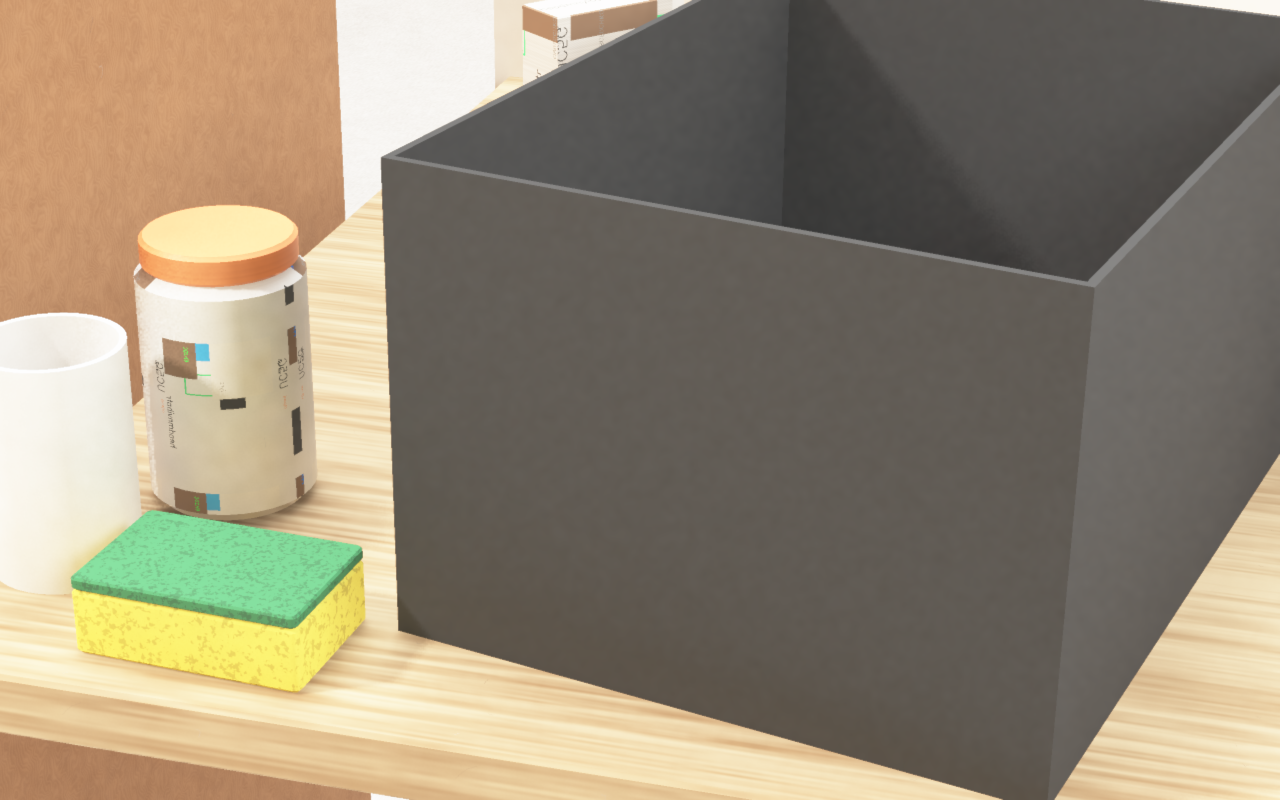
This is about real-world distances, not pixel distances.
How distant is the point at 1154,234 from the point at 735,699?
25.5 cm

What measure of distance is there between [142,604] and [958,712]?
13.70 inches

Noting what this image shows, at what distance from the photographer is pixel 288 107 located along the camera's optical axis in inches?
71.49

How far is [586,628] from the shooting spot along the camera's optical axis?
1012 mm

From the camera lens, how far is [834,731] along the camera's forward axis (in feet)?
3.187

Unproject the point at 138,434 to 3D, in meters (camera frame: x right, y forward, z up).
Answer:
(-0.261, 1.248, -0.018)

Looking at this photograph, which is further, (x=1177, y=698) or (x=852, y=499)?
(x=1177, y=698)

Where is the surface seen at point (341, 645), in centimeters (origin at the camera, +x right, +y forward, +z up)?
(-13.1, 105.1, -10.8)

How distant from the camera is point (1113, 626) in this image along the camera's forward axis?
97.8cm

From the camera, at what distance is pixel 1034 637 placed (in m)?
0.911

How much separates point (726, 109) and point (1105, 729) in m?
0.418

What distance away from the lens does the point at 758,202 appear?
1.320m

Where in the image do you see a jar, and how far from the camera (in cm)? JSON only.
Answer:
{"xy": [226, 361], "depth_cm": 112.0}

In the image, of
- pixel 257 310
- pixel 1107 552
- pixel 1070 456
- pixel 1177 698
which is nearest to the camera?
pixel 1070 456

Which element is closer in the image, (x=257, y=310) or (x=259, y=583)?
(x=259, y=583)

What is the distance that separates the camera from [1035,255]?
1.289m

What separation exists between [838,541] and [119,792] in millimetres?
880

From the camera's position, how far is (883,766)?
3.170ft
